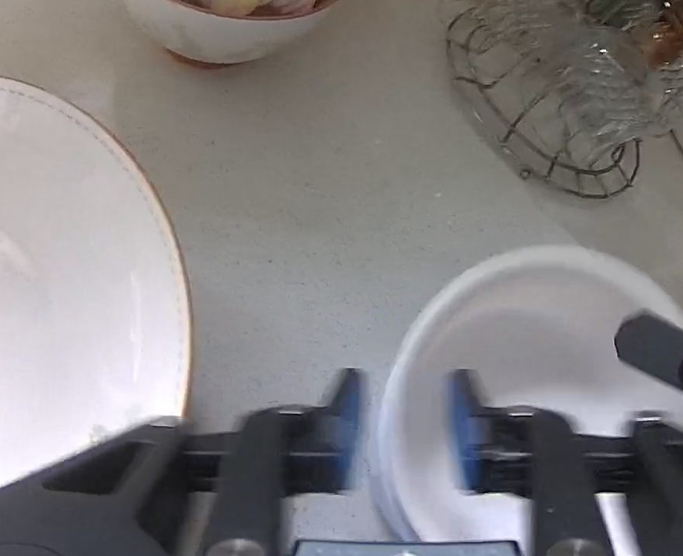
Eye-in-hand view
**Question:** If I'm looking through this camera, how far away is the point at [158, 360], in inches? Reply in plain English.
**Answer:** The point at [158, 360] is at a depth of 6.5 inches.

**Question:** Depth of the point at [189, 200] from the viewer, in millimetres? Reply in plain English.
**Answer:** The point at [189, 200] lies at roughly 247 millimetres from the camera.

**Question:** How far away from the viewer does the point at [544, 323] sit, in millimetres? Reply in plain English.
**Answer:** Measured from the camera, the point at [544, 323] is 195 millimetres away.

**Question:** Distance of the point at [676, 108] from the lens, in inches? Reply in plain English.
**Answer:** Measured from the camera, the point at [676, 108] is 11.0 inches away.

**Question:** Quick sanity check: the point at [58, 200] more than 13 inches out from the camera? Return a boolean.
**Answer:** false

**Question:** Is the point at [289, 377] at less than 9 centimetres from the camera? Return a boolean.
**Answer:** false

